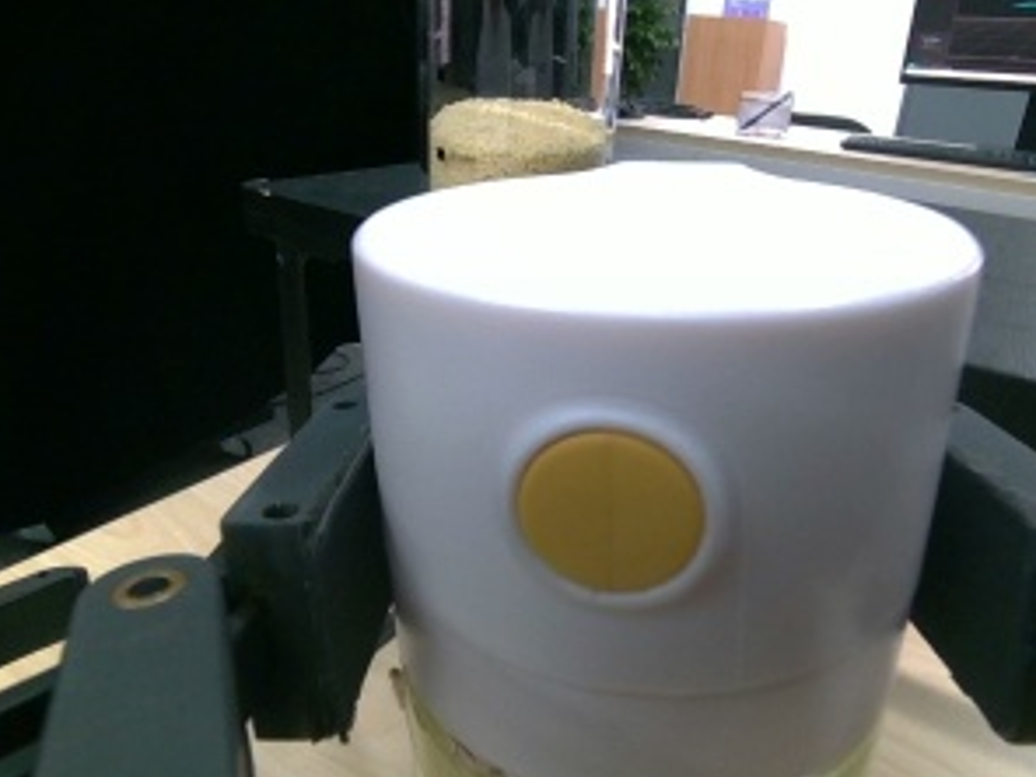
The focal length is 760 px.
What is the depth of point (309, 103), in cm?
139.6
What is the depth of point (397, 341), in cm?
6.5
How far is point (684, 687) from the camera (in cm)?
6.7
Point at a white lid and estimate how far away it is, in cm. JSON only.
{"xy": [652, 404], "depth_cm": 5.7}
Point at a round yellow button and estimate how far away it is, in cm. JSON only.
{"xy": [610, 509], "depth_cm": 6.0}
